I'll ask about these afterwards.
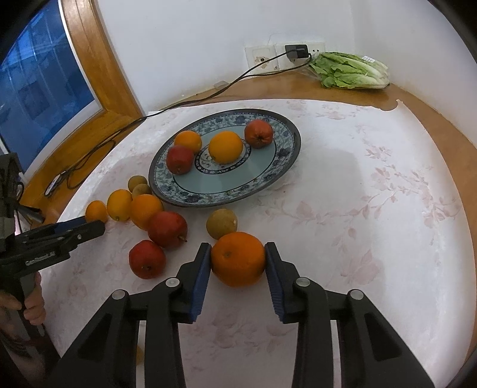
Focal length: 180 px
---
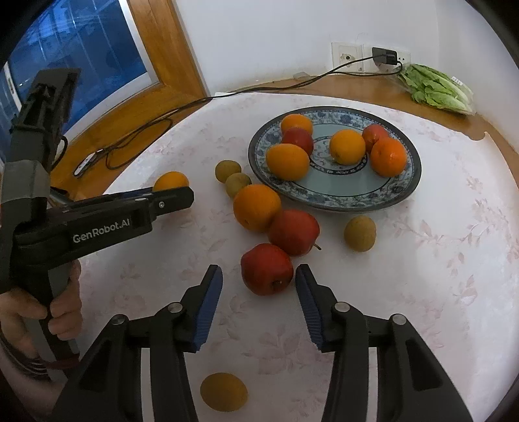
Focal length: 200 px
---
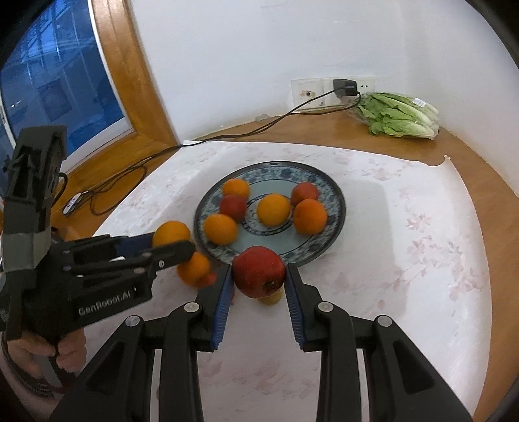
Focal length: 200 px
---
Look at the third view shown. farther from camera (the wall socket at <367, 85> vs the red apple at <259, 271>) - The wall socket.
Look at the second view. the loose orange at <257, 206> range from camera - 0.134 m.
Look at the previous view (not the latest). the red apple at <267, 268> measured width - 0.030 m.
